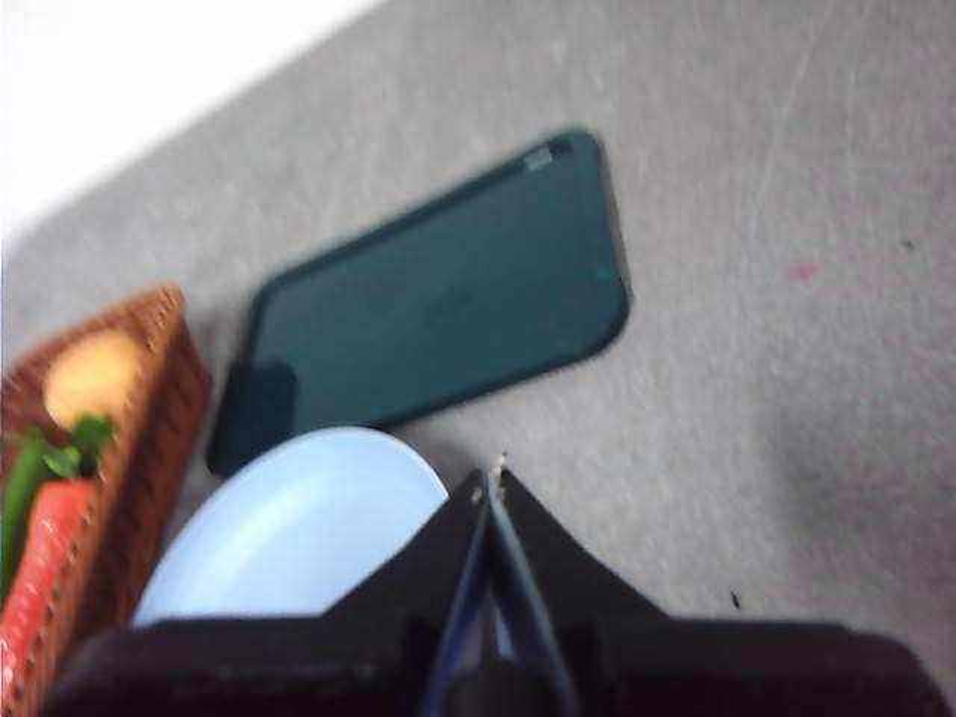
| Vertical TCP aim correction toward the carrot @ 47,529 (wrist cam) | Down |
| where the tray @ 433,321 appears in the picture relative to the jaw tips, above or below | Above |
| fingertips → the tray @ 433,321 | 252 millimeters |
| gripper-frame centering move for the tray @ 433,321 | 31 millimeters to the left; 44 millimeters down |
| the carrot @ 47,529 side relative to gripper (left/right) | Left |
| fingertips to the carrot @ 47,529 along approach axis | 204 millimeters |
